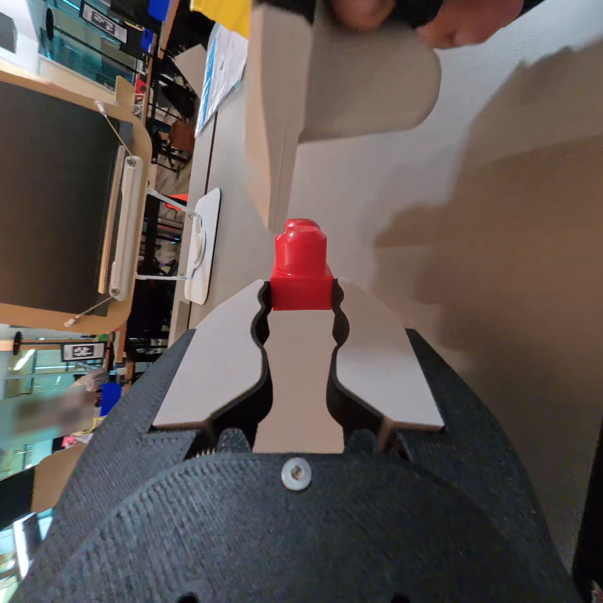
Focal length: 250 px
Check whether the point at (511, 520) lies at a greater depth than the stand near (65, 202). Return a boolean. false
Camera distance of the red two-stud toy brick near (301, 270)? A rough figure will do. 12 cm
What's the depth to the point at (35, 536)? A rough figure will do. 145 cm
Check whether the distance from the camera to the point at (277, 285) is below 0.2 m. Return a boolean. true
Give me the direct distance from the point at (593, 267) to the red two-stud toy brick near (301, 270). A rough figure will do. 12 cm
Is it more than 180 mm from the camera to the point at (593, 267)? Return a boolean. false
